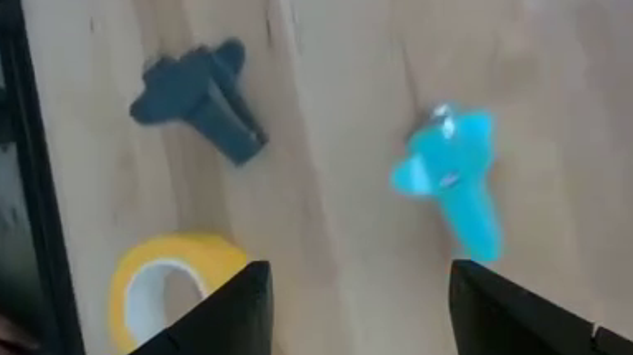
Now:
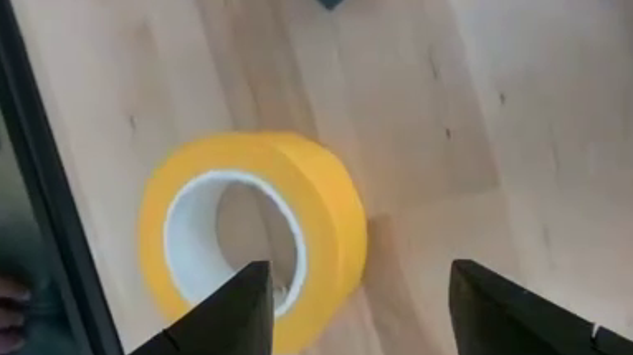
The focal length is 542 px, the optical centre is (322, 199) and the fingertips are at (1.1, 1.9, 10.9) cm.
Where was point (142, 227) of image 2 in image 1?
[112, 298]
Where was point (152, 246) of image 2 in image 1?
[117, 314]
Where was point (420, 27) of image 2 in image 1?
[297, 179]
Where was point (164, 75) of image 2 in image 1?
[138, 192]
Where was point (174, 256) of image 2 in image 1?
[131, 322]
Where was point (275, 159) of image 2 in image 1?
[201, 252]
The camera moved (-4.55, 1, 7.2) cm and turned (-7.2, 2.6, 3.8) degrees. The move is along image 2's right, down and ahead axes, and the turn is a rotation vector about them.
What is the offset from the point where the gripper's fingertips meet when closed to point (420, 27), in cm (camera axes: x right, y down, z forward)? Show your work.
In image 1: (297, 179)
Lens distortion: small
Without the rotation = (297, 179) rotated by (7.2, -2.6, -3.8) degrees = (268, 113)
Disparity in x = 268 - 420 = -152 px
Pixels from centre = 268 - 322 = -54 px
Depth = (focal length · move right - pixels from centre · move ahead) / disparity = (542 · (-4.55) - (-54) · 7.2) / (-152) = (-2466.1 - (-388.8)) / (-152) = -2077.3 / (-152) = 13.7 cm
Right of the camera = (x - centre x) · depth / focal length = (420 - 322) · 13.7 / 542 = 2.5 cm
Down from the camera = (y - centre y) · depth / focal length = (27 - 199) · 13.7 / 542 = -4.3 cm
Offset = (right, down, depth) - fingertips = (2.5, -4.3, 13.7) - (1.1, 1.9, 10.9) = (1.4, -6.2, 2.8) cm
If I closed now, would that point be between the fingertips? no
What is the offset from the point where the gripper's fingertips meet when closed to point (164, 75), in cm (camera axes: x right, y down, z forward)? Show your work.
In image 1: (138, 192)
Lens distortion: small
Without the rotation = (138, 192) rotated by (7.2, -2.6, -3.8) degrees = (106, 136)
Disparity in y = 136 - 75 = 61 px
Pixels from centre = 136 - 199 = -63 px
Depth = (focal length · move down - pixels from centre · move ahead) / disparity = (542 · 1 - (-63) · 7.2) / 61 = (542 - (-453.6)) / 61 = 995.6 / 61 = 16.3 cm
Right of the camera = (x - centre x) · depth / focal length = (164 - 322) · 16.3 / 542 = -4.8 cm
Down from the camera = (y - centre y) · depth / focal length = (75 - 199) · 16.3 / 542 = -3.7 cm
Offset = (right, down, depth) - fingertips = (-4.8, -3.7, 16.3) - (1.1, 1.9, 10.9) = (-5.9, -5.6, 5.4) cm
If I closed now, would that point be between the fingertips? no
